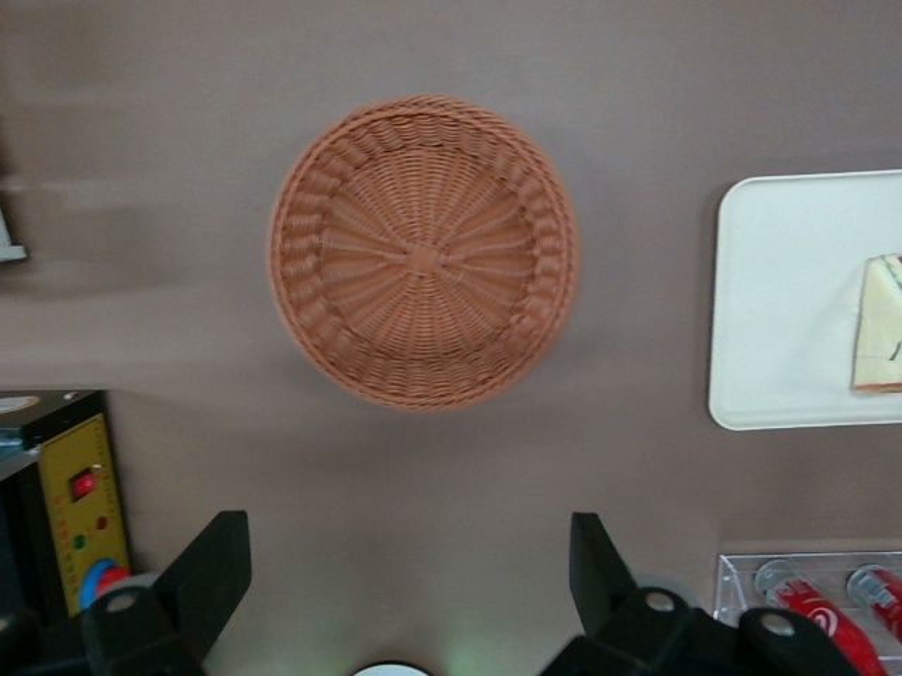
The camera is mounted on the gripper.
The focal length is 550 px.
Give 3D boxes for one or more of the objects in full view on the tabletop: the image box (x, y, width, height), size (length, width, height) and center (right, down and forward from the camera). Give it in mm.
1. brown wicker basket: [268, 96, 310, 314]; [282, 280, 61]; [-26, -76, 539] mm

